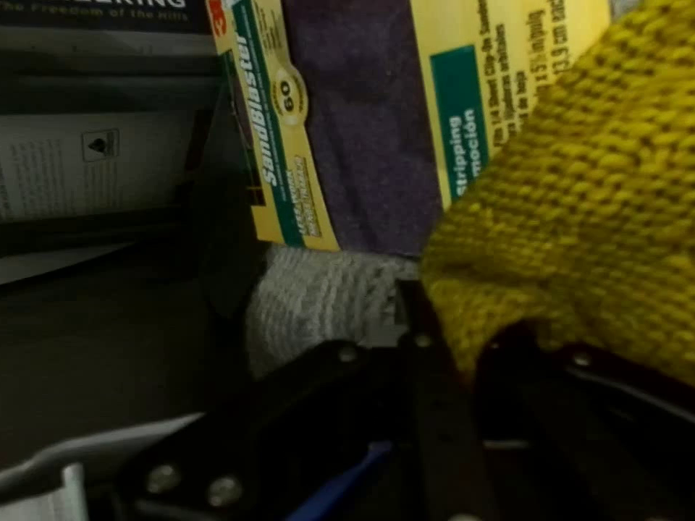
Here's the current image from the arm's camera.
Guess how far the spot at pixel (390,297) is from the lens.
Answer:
0.170m.
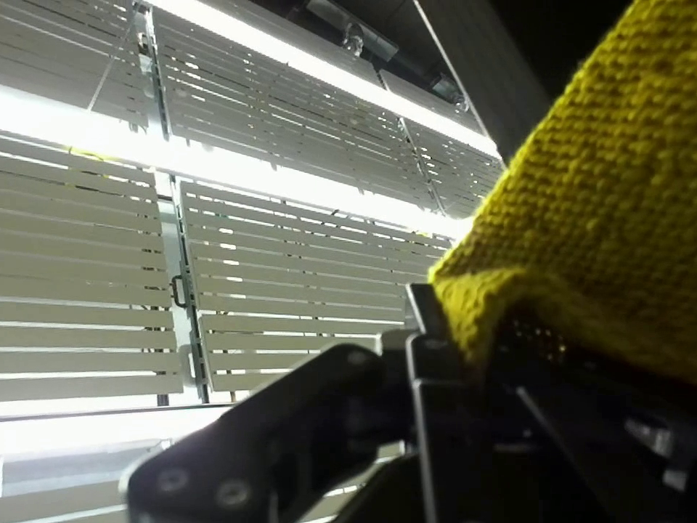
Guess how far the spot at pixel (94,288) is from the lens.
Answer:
2.995m.
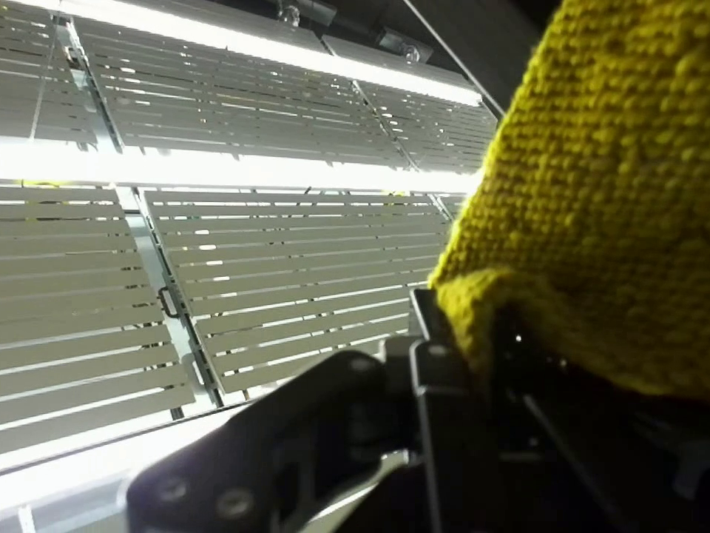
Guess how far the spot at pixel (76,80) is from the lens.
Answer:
3.847m.
